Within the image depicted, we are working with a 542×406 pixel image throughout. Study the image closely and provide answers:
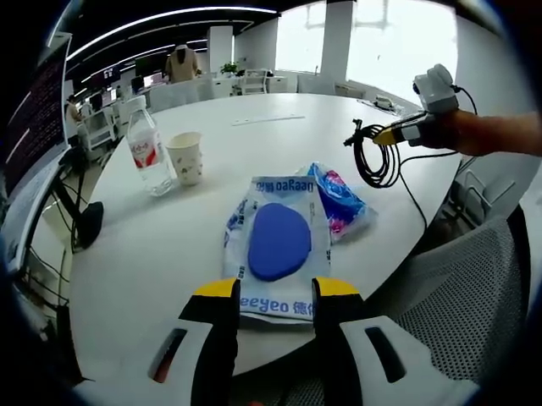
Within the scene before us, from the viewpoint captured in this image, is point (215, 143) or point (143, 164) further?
point (215, 143)

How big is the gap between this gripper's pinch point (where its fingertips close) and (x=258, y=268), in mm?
63

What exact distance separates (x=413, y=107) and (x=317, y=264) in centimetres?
257.1

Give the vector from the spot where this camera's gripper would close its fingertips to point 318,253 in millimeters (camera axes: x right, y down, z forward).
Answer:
(52, 10, 74)

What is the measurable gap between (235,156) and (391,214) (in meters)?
0.333

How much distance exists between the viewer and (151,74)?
198.6 cm

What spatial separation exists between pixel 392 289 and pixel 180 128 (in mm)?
694

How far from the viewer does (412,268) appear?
185 mm

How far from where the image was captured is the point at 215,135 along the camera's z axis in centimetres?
46.3

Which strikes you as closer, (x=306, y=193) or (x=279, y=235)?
(x=279, y=235)

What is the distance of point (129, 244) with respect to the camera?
0.192 meters

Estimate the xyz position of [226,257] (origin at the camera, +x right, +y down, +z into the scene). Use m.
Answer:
(-0.057, 0.064, 0.193)

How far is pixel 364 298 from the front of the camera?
165 mm

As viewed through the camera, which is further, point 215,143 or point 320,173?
point 215,143

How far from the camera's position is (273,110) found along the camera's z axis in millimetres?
689

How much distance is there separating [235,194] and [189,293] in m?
0.167

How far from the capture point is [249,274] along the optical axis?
0.179 metres

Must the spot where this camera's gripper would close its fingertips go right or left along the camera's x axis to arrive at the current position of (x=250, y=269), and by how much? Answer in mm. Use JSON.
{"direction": "left", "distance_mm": 26}

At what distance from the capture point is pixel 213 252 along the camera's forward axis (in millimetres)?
203

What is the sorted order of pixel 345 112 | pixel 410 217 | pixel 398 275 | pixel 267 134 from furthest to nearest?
1. pixel 345 112
2. pixel 267 134
3. pixel 410 217
4. pixel 398 275

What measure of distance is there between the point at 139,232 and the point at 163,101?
1.036 m

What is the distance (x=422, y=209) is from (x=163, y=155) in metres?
0.498

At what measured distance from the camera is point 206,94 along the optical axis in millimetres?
948

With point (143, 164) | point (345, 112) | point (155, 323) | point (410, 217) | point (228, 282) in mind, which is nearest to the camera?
point (228, 282)

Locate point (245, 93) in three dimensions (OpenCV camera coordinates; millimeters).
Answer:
(-594, -2064, 2929)

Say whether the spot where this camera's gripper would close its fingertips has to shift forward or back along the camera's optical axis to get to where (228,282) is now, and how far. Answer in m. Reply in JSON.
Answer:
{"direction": "back", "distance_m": 0.028}

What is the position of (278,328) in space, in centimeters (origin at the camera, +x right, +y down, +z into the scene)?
(0.2, 12.4, 14.3)
